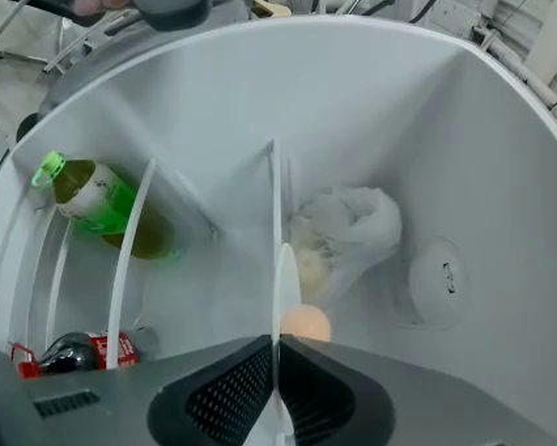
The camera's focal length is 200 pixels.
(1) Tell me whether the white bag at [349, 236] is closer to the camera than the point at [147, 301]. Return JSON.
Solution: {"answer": true}
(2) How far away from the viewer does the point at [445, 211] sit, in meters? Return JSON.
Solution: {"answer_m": 0.207}
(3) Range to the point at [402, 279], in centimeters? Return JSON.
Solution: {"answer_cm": 29.8}
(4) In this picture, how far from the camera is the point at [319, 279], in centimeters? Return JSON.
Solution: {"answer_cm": 35.5}
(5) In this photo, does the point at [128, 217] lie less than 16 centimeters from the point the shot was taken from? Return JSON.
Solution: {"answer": false}
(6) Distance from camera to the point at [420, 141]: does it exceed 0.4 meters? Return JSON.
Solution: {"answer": false}
